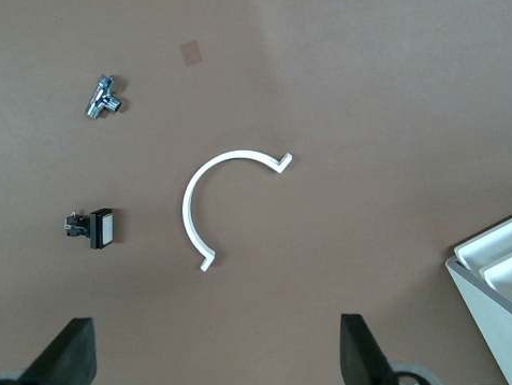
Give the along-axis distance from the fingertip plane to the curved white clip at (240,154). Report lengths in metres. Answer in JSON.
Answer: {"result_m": 0.408}
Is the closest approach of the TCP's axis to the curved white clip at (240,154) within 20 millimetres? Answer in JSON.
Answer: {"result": false}
